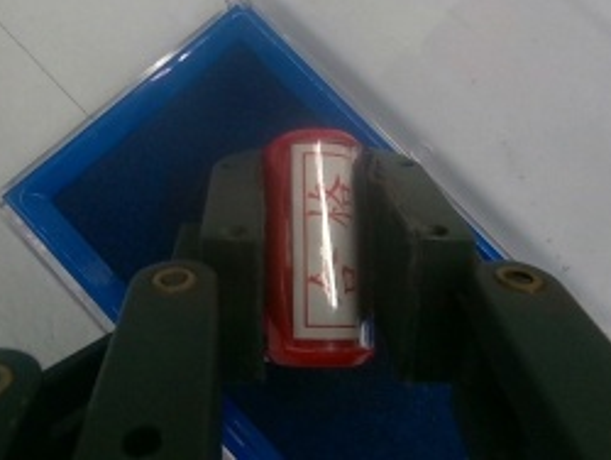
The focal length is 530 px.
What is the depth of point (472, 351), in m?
0.071
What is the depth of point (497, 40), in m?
0.175
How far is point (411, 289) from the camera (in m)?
0.074
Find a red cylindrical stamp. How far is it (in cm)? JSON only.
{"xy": [318, 331], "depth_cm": 8.4}
